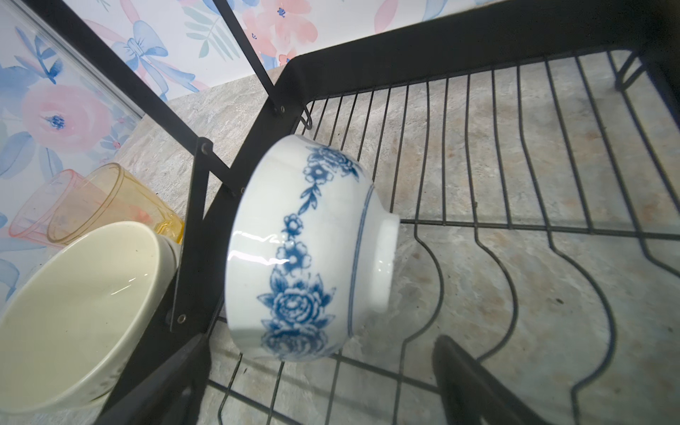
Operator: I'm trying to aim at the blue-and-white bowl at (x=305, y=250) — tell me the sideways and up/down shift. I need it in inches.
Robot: 0.2 in left, then 1.5 in up
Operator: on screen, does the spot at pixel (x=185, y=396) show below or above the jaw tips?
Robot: below
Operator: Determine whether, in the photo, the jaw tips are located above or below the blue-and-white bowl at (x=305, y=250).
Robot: below
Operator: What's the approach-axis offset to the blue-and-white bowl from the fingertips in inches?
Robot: 0.3 in
